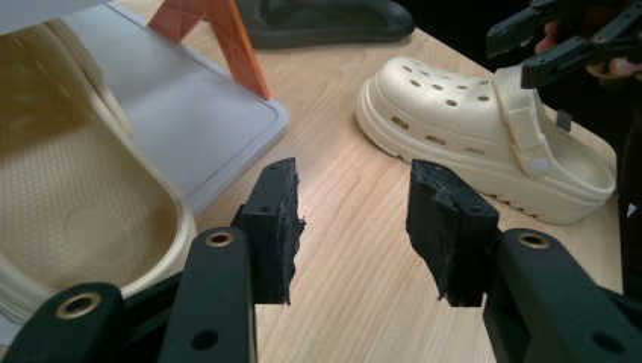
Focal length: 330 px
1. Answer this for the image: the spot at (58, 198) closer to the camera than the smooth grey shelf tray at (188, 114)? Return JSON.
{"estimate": true}
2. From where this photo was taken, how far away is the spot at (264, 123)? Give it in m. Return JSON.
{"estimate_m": 0.284}
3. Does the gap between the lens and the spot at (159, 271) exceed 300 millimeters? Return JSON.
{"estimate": false}
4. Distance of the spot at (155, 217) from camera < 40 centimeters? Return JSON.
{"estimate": true}
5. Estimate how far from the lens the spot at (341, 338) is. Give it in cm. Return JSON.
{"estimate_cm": 20.7}
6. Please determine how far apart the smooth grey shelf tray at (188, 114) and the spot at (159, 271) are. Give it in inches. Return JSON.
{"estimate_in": 6.4}
